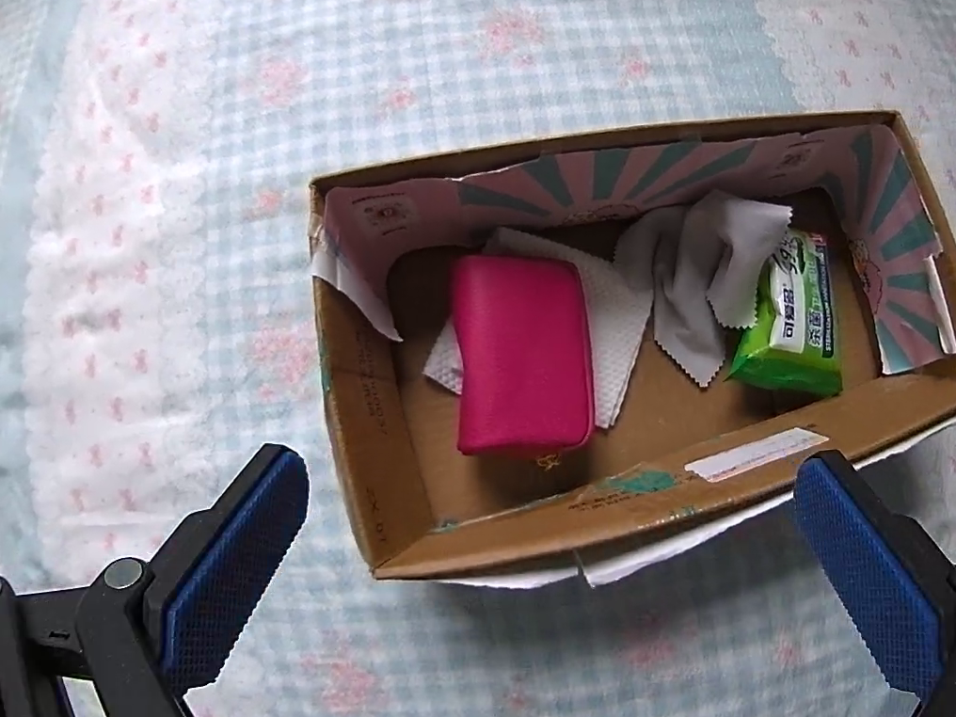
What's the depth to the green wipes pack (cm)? 29.1 cm.
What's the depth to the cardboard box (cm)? 28.4 cm.
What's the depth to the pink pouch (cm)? 28.0 cm.
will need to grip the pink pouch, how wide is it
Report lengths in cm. 6.3 cm.
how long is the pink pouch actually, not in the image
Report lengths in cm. 9.7 cm.
